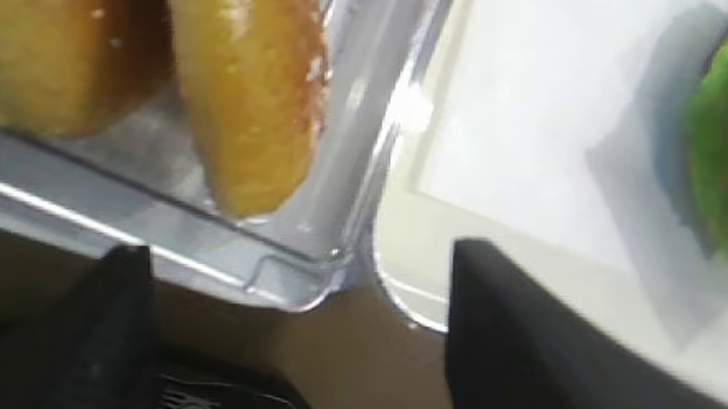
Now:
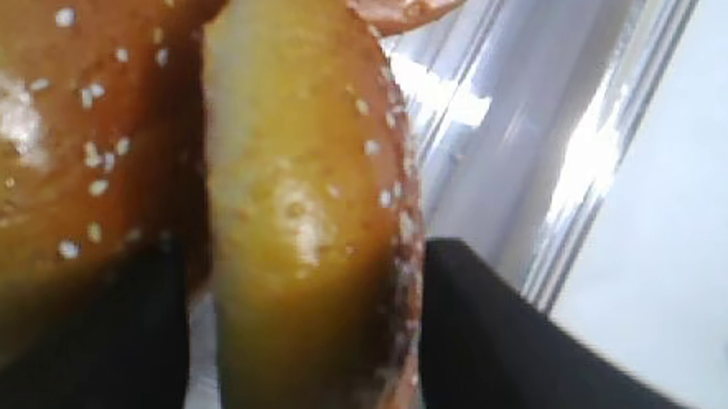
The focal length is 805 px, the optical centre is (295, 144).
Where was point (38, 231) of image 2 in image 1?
out of view
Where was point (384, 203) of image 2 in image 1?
out of view
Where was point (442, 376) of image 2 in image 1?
on the gripper
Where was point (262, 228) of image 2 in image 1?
out of view
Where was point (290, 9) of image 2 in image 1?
out of view
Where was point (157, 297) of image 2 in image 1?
on the gripper
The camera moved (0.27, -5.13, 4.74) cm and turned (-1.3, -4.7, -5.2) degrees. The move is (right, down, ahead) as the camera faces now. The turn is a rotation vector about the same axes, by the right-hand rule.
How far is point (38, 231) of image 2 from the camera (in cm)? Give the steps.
In image 1: out of view, so can't triangulate
Depth by eye: about 10.4 cm
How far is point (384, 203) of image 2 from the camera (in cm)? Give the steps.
In image 1: out of view, so can't triangulate
Depth by eye: about 11.4 cm
